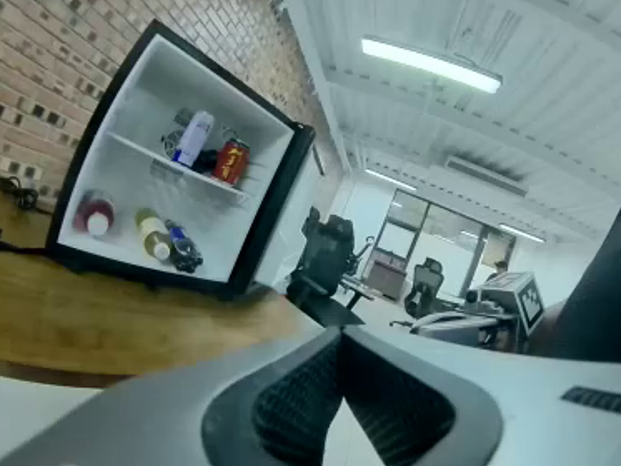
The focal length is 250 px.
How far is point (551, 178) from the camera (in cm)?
325.6
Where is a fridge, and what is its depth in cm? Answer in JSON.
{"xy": [127, 175], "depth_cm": 56.6}
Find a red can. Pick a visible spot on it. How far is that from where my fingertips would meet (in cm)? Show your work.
Where the fingertips would meet: at (351, 313), depth ≈ 11.0 cm
Red can: at (232, 162), depth ≈ 62.5 cm
Forward = object depth − fingertip depth = 62.5 − 11.0 = 51.5 cm
Right of the fingertips ≈ -27.4 cm
Down from the fingertips ≈ -14.8 cm
Straight-line distance = √(forward² + right² + down²) = √(51.5² + (-27.4)² + (-14.8)²) = 60.2 cm
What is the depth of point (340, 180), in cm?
515.1
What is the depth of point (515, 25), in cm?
155.0
